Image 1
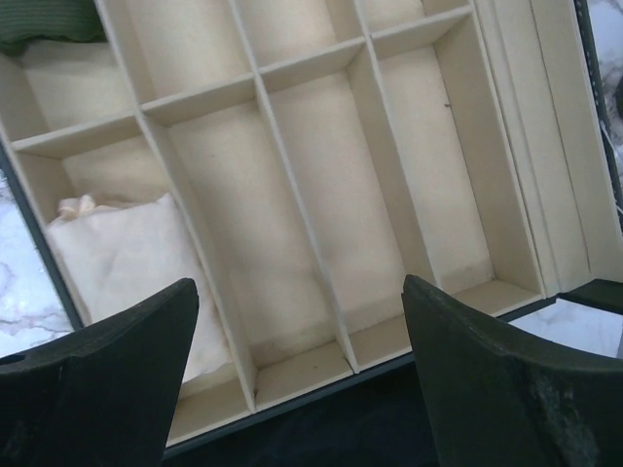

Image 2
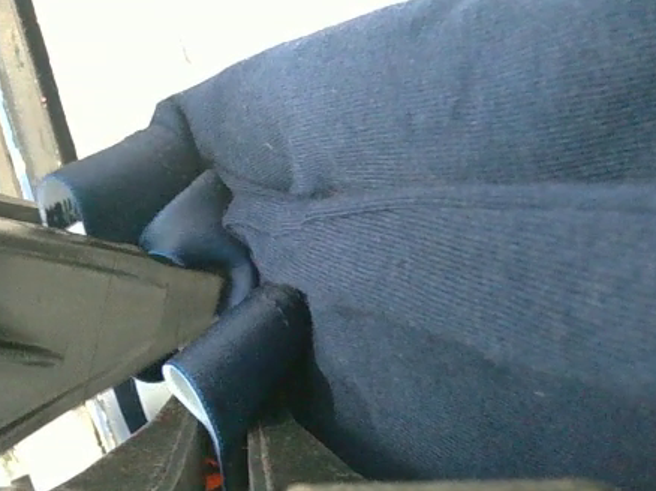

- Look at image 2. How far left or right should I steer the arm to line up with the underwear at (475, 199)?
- Right by 3.6 centimetres.
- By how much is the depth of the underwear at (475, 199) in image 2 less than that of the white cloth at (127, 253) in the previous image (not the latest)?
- 10.1 centimetres.
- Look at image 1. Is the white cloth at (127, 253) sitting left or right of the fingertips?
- Left.
